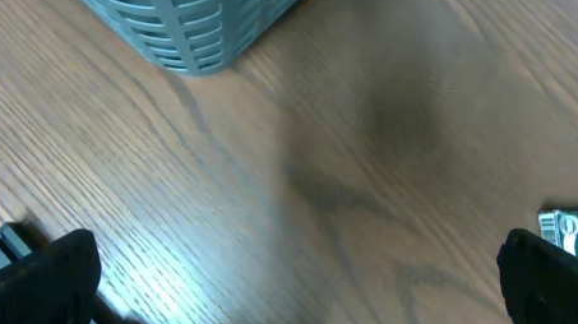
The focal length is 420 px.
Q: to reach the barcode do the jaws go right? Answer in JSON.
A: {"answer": true}
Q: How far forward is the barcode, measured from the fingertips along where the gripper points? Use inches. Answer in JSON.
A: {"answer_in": 7.9}
